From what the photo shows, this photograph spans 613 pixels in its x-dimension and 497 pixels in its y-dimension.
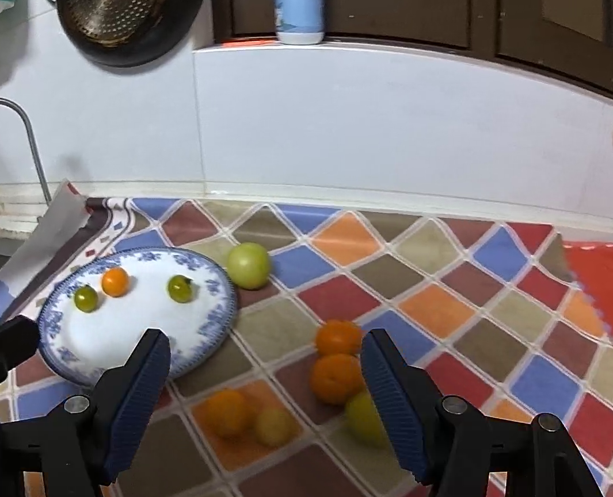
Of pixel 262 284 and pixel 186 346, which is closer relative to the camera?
pixel 186 346

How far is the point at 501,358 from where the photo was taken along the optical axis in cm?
30.1

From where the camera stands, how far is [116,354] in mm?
286

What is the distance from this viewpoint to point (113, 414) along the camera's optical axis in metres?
0.068

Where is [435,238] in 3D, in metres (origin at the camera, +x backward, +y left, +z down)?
(-0.444, -0.169, -0.012)

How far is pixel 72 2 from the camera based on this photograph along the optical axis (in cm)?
29.6

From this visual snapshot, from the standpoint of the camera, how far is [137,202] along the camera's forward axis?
472 mm

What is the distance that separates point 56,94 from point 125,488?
538 mm

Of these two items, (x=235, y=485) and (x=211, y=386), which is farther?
(x=211, y=386)

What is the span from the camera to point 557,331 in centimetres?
32.5

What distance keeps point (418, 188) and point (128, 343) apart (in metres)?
0.399

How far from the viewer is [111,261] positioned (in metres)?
0.394

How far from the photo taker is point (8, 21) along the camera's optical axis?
33.2 centimetres

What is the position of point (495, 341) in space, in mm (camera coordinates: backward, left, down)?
(-321, -197, 96)

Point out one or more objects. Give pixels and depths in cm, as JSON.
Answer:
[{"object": "small green fruit", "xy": [180, 288], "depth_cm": 34.5}, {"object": "small orange fruit", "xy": [115, 281], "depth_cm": 34.3}, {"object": "large green fruit", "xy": [249, 265], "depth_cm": 36.4}, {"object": "blue-patterned white plate", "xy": [203, 331], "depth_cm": 31.2}]

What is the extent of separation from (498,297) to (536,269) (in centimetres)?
10.4

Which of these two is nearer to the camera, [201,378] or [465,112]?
[201,378]

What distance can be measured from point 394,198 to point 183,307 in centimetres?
30.1
